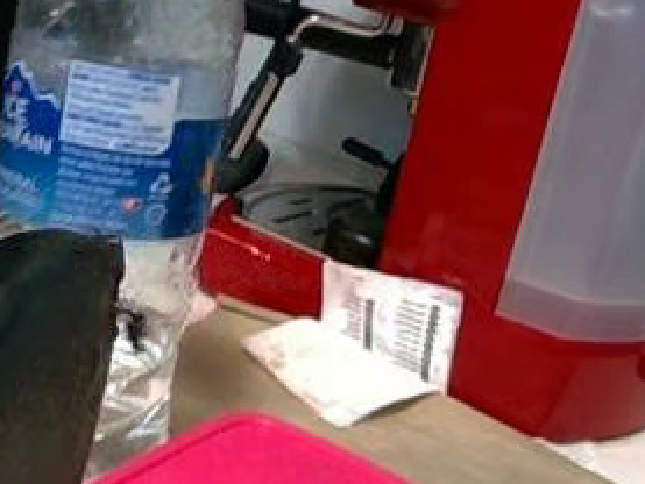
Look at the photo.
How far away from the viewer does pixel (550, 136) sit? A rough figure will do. About 41 centimeters.
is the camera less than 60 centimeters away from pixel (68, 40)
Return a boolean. True
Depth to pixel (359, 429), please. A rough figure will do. About 41 centimeters.
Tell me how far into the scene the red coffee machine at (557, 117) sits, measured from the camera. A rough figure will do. About 41 centimeters.
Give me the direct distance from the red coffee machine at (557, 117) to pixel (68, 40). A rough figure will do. About 24 centimeters.
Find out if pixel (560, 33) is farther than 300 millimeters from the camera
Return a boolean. True
